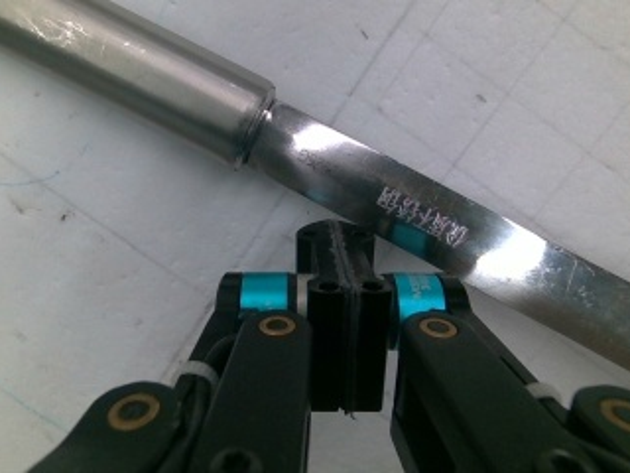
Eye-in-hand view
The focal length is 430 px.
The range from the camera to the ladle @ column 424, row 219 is 4 in.
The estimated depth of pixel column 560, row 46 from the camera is 4 in.
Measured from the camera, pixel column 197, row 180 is 4 in away.
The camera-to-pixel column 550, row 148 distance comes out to 4 in.
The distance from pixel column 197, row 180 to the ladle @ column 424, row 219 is 2 in.
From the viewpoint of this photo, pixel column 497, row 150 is 4 in away.
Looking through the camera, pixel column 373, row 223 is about 4 in away.
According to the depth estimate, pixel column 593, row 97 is 4 in from the camera.
